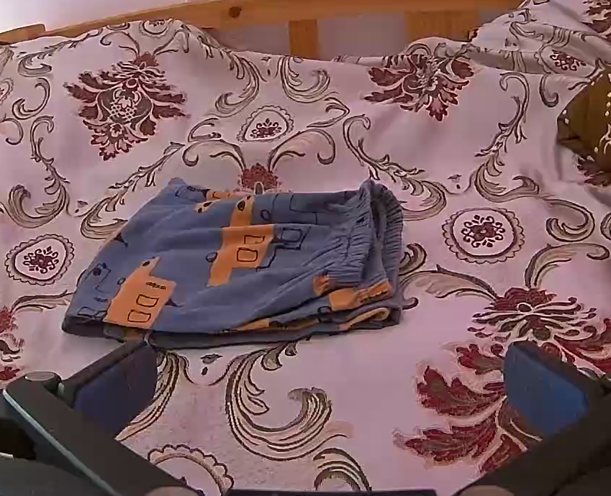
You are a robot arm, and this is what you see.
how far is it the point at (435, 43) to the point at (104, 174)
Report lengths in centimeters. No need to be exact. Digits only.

49

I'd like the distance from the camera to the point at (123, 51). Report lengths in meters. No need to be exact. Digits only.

0.71

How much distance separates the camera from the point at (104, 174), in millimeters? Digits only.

588

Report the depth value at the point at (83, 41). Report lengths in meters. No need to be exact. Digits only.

0.71

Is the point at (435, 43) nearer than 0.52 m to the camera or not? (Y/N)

N.

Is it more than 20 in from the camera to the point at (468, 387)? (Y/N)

N.

